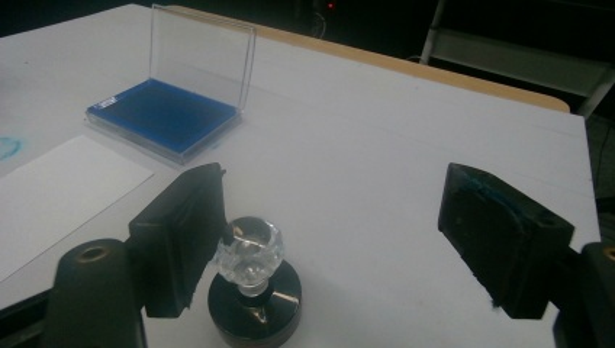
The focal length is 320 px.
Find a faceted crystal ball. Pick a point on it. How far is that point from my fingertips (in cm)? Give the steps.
Where the fingertips would meet: at (331, 198), depth: about 11.2 cm
Faceted crystal ball: at (248, 257), depth: about 13.5 cm
Forward = object depth - fingertip depth = 13.5 - 11.2 = 2.3 cm
Right of the fingertips: about -3.4 cm
Down from the fingertips: about 2.7 cm
Total distance = sqrt(forward^2 + right^2 + down^2) = sqrt(2.3^2 + (-3.4)^2 + 2.7^2) = 4.9 cm
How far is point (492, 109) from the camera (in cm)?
38.4
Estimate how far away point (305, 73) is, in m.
0.439
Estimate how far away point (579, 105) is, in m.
1.458
